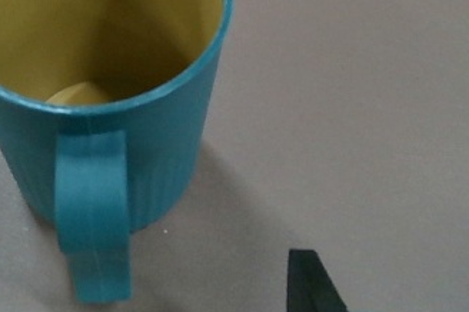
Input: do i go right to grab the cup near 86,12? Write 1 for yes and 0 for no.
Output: 0
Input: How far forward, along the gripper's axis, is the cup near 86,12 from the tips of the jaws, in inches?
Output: 2.4 in
